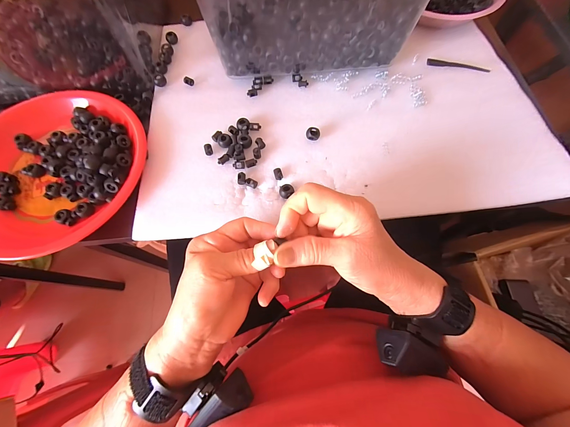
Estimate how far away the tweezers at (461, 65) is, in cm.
36.7
